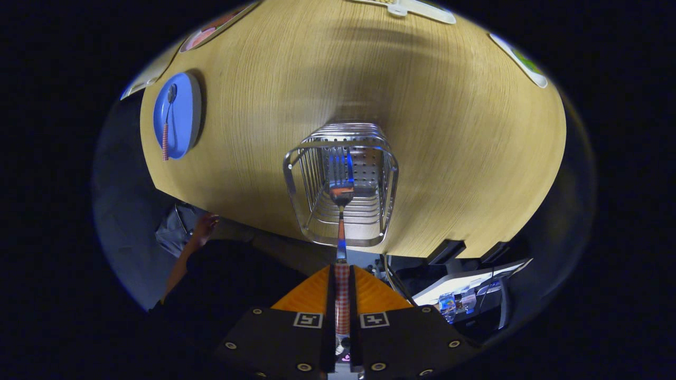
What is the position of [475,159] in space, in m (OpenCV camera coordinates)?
(0.167, -0.055, 0.167)

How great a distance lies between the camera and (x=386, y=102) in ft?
0.497

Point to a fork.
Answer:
[341, 195]

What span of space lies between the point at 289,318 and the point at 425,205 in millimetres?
227

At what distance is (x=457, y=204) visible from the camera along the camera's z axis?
21.7 centimetres

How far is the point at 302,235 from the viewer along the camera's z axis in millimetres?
321

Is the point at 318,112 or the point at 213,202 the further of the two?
the point at 213,202

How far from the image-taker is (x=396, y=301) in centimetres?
8.1

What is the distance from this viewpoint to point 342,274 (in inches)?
4.75

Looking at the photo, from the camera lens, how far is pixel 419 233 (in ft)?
0.866

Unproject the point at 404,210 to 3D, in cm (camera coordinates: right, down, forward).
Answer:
(9.0, 2.3, 24.0)

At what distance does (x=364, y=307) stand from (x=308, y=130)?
20.3 cm

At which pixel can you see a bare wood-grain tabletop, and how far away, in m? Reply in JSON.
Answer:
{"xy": [422, 132], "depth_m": 0.165}

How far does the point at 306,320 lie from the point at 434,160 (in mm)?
213

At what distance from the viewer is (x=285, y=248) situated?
321 mm

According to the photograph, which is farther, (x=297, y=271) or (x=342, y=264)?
(x=297, y=271)

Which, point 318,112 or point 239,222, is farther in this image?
point 239,222

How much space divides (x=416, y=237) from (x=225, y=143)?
365mm

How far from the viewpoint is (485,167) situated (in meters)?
0.169
